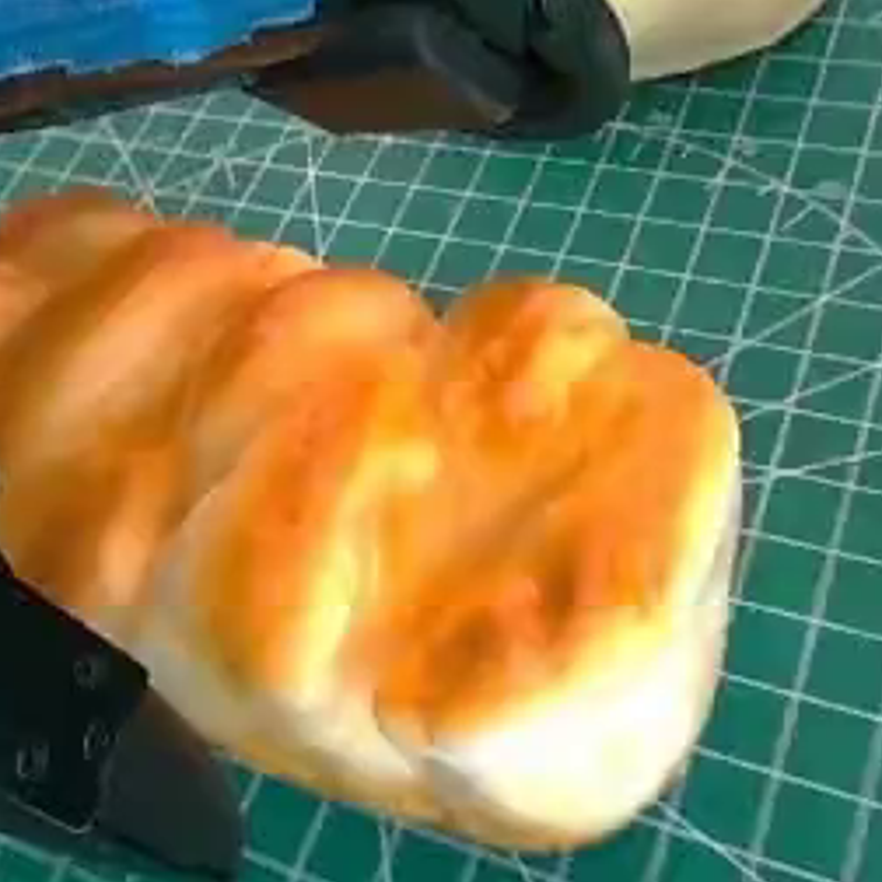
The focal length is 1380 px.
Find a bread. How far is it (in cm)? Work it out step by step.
Pixel: (411, 551)
Edges: (265, 769), (363, 271)
Span in the image = sqrt((363 - 265)**2 + (769 - 271)**2) = 508 px
Real span ~ 5.5 cm
Distance from the camera = focal length * real span / span in the image = 1380 * 5.5 / 508 = 14.9 cm
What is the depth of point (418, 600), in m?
0.134
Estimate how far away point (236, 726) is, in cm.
14.2
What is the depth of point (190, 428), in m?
0.148
